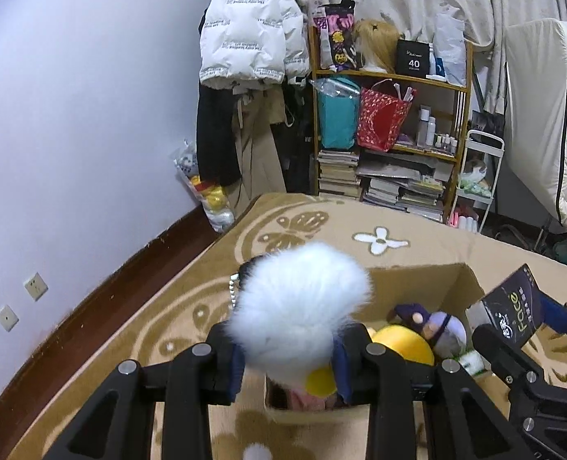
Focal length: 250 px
the black box at [413, 57] z-depth: 758 millimetres
point [196, 197] z-depth: 1332 millimetres
range to the shelf at [391, 76]: 837 millimetres
point [109, 147] depth (from camera): 816 millimetres
the fluffy toy at [304, 301] camera range: 78 millimetres
